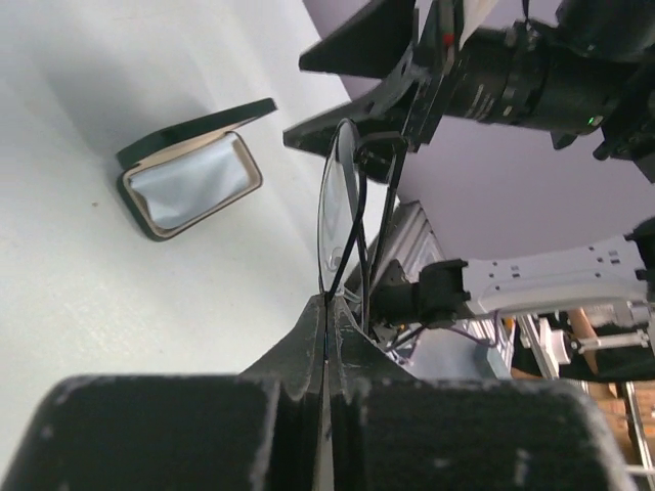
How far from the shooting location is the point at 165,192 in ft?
1.244

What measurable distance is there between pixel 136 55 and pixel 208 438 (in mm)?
452

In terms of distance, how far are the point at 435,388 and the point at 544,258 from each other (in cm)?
52.3

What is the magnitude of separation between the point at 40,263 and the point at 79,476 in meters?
0.318

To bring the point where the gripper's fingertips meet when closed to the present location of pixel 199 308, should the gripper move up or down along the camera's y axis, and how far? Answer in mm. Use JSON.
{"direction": "down", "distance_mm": 39}

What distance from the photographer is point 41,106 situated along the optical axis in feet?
1.018

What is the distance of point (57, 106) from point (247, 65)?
26.2cm

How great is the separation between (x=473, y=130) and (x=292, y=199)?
0.414 meters

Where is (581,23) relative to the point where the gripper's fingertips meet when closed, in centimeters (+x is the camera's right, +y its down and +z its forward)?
(13.7, -13.9, 6.3)

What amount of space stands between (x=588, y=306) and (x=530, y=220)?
338 mm

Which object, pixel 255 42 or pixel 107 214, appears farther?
pixel 255 42

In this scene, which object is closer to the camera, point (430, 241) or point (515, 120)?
point (515, 120)

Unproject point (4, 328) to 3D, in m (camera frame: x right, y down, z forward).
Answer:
(-0.215, 0.053, 0.261)

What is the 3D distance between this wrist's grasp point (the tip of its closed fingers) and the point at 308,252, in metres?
0.384

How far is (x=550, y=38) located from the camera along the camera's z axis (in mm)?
236

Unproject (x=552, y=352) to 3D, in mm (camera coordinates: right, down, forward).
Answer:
(780, 366, 1399)

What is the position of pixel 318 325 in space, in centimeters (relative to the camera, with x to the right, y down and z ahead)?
(-0.3, 2.1, 11.0)

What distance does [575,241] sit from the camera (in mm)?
779

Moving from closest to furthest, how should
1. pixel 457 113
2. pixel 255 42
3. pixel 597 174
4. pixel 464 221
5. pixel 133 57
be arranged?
pixel 457 113 → pixel 133 57 → pixel 255 42 → pixel 597 174 → pixel 464 221

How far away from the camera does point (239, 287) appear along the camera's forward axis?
425mm

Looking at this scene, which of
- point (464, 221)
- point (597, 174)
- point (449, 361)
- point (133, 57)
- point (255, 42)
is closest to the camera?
point (133, 57)

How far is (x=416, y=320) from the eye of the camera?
596mm

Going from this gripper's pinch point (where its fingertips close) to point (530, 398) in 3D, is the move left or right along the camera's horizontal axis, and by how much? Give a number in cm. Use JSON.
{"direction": "right", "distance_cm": 1.9}

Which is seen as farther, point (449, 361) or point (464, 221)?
point (464, 221)

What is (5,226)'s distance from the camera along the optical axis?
0.274 m

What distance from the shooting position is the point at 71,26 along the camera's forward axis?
0.345m

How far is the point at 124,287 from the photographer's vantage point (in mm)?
329
